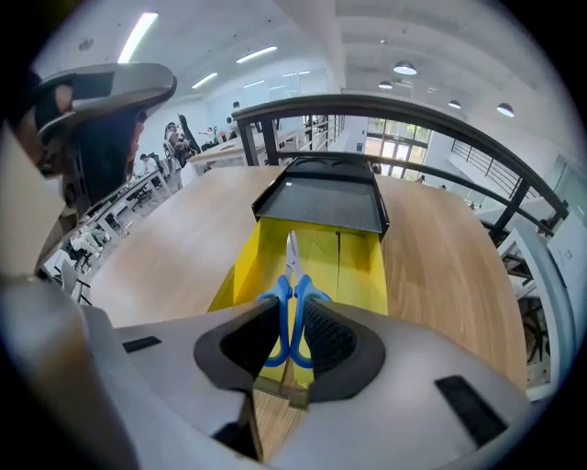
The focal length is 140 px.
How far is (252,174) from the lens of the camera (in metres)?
0.502

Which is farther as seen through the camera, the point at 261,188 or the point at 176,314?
the point at 261,188

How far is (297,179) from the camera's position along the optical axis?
0.969 ft

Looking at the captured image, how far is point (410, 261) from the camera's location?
7.61 inches

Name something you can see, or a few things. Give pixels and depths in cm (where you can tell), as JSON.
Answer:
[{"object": "black sleeve", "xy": [329, 207]}, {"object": "open yellow box", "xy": [362, 266], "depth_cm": 20.5}]

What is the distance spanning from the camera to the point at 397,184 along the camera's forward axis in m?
0.362

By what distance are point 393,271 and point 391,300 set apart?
4.9cm

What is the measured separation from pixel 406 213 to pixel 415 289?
187 millimetres

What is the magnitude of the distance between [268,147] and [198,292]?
661 millimetres

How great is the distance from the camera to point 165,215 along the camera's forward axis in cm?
38.7

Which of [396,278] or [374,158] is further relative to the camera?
[374,158]

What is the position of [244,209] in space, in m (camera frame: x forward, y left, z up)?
(0.340, 0.125, 0.056)

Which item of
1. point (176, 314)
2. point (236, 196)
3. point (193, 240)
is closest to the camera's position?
point (176, 314)

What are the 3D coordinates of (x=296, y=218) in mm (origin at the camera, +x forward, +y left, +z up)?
(214, -5, 20)

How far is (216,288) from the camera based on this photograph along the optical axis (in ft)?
0.652

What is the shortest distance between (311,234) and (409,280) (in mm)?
186

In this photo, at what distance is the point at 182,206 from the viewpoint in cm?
41.0

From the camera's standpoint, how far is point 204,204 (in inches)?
15.47
